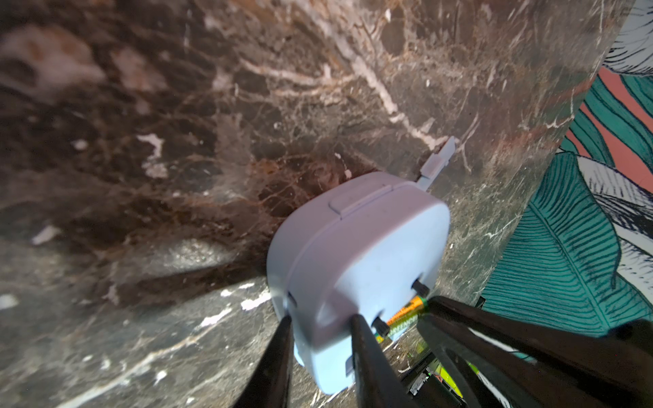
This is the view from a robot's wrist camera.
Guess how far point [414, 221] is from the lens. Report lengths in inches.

around 3.6 in

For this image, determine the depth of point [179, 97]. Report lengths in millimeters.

around 64 mm

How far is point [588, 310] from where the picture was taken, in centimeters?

around 45.3 cm

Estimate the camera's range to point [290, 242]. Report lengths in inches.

around 3.7 in

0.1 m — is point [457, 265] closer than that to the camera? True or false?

false

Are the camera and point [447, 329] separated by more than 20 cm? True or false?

false

